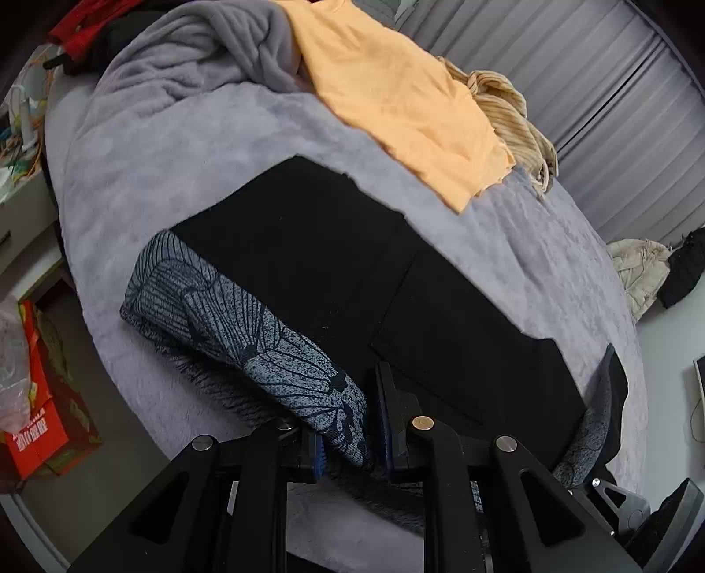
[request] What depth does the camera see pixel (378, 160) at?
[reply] 0.286 meters
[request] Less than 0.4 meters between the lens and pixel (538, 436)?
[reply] Yes
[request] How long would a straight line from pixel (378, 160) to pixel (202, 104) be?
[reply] 0.216 meters
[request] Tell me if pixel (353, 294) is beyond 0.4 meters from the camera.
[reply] No
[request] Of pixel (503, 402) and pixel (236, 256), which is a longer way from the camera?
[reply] Pixel (503, 402)
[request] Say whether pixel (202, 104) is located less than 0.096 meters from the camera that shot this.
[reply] No
